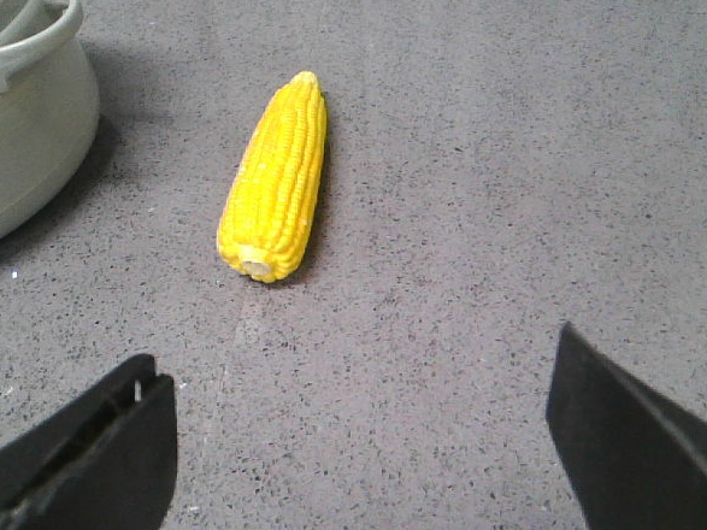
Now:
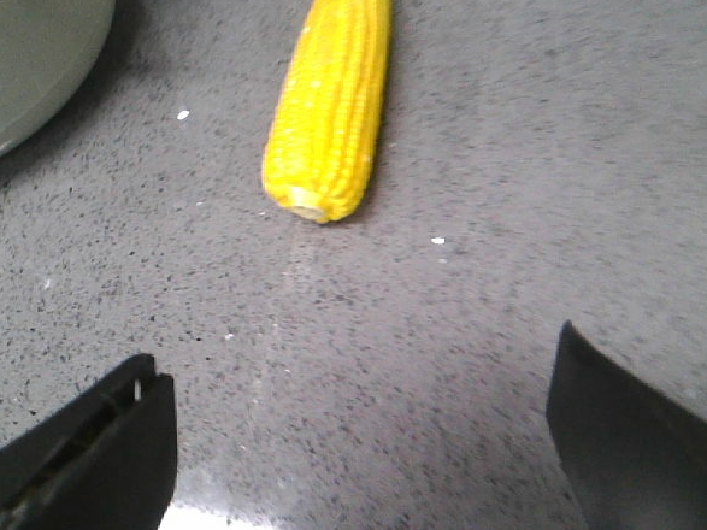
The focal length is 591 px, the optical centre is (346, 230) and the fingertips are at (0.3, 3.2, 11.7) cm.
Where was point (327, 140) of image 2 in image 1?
[271, 206]
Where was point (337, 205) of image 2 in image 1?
[281, 261]
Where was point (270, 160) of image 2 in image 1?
[223, 226]
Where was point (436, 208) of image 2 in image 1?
[368, 268]
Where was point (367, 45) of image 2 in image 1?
[306, 140]
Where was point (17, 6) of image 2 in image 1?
[17, 114]
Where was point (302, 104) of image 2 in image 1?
[251, 181]
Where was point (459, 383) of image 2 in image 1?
[391, 407]
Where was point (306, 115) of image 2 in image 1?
[254, 188]
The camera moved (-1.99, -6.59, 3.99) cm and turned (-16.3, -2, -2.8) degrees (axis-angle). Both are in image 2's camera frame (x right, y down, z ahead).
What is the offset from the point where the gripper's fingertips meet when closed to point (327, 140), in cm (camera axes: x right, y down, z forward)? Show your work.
Match in image 1: (271, 206)
Lens distortion: small
Without the rotation = (271, 206) rotated by (16.3, 2, 2.8) degrees = (294, 28)
Shift in y = 28 − 140 = -112 px
Pixels from centre = 28 − 230 = -202 px
Depth = (focal length × move down − pixels from centre × move ahead) ÷ shift = (591 × (-6.59) − (-202) × 3.99) ÷ (-112) = (-3894.69 − (-805.98)) ÷ (-112) = -3088.71 ÷ (-112) = 27.6 cm
Right of the camera = (x − centre x) × depth ÷ focal length = (327 − 346) × 27.6 ÷ 591 = -0.9 cm
Down from the camera = (y − centre y) × depth ÷ focal length = (140 − 230) × 27.6 ÷ 591 = -4.2 cm
Offset = (right, down, depth) − fingertips = (-0.9, -4.2, 27.6) − (0.3, 3.2, 11.7) = (-1.2, -7.4, 15.9) cm
Would the fingertips close on that exact spot? no
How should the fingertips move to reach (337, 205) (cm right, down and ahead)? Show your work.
Match in image 1: (281, 261)
Lens distortion: small
Without the rotation = (281, 261) rotated by (16.3, 2, 2.8) degrees = (303, 88)
Shift in y = 88 − 205 = -117 px
Pixels from centre = 88 − 230 = -142 px
Depth = (focal length × move down − pixels from centre × move ahead) ÷ shift = (591 × (-6.59) − (-142) × 3.99) ÷ (-117) = (-3894.69 − (-566.58)) ÷ (-117) = -3328.11 ÷ (-117) = 28.4 cm
Right of the camera = (x − centre x) × depth ÷ focal length = (337 − 346) × 28.4 ÷ 591 = -0.4 cm
Down from the camera = (y − centre y) × depth ÷ focal length = (205 − 230) × 28.4 ÷ 591 = -1.2 cm
Offset = (right, down, depth) − fingertips = (-0.4, -1.2, 28.4) − (0.3, 3.2, 11.7) = (-0.7, -4.4, 16.7) cm
Would the fingertips close on that exact spot? no
